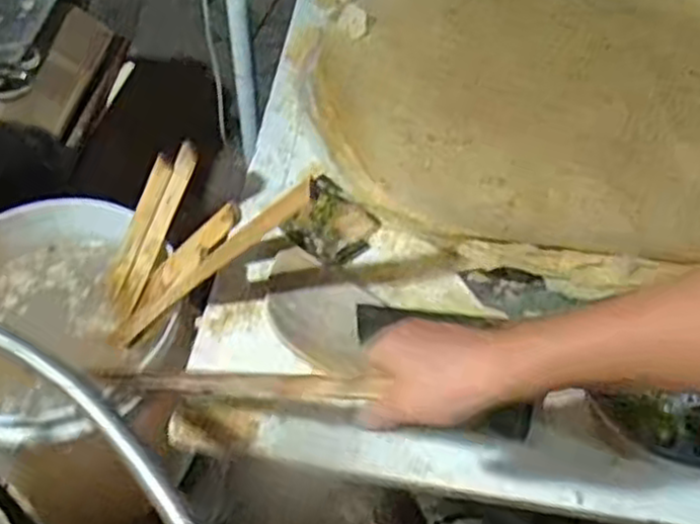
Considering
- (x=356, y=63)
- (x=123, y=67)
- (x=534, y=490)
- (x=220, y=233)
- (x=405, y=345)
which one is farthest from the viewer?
(x=123, y=67)

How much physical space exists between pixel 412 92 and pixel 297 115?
0.493 feet

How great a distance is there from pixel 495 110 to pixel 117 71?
0.80 meters

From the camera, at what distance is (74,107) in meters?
1.33

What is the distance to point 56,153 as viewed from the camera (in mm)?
1183

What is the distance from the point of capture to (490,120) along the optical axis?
93.2 centimetres

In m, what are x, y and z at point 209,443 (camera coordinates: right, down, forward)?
(-0.126, 0.161, 0.681)

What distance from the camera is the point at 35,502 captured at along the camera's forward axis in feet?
3.13

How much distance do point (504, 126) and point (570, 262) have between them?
0.698ft

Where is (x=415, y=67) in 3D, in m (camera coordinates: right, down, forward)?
(0.087, -0.260, 1.008)

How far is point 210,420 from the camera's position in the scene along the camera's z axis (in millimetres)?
697

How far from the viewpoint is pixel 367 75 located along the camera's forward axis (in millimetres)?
1001

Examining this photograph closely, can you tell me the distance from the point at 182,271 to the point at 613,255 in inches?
17.20

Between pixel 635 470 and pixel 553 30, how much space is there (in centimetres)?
61.6

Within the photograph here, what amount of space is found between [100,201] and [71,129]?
19.60 inches

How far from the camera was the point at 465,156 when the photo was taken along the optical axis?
35.13 inches

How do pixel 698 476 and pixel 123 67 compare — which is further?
pixel 123 67

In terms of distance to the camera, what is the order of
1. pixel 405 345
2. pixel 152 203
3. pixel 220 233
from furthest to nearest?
pixel 152 203
pixel 220 233
pixel 405 345

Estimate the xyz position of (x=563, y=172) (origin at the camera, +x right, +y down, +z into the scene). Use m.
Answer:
(0.241, -0.103, 0.882)

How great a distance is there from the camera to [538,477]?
68.4 cm

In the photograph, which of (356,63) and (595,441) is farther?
(356,63)

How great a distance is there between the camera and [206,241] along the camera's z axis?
2.500 feet

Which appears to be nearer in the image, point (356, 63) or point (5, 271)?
point (5, 271)
